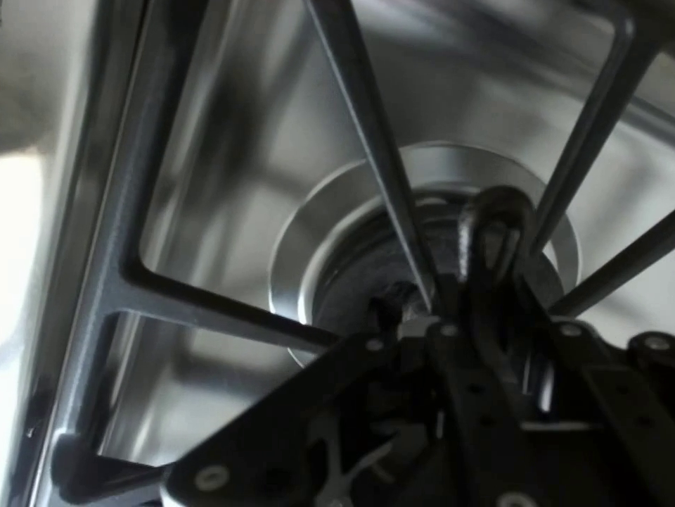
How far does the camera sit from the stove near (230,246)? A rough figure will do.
About 24 cm from the camera.
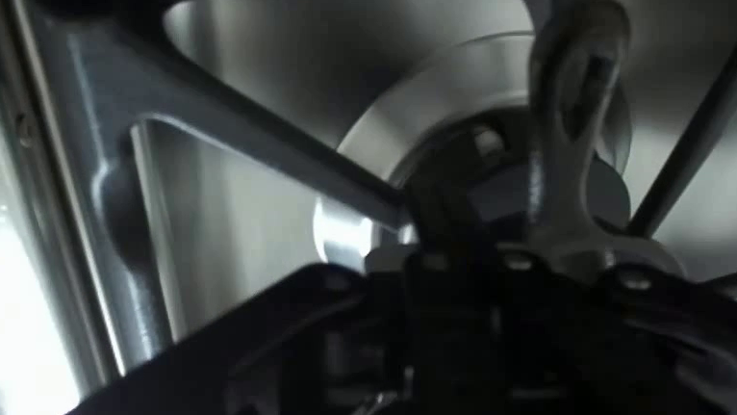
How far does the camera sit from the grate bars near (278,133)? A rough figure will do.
About 15 cm from the camera.
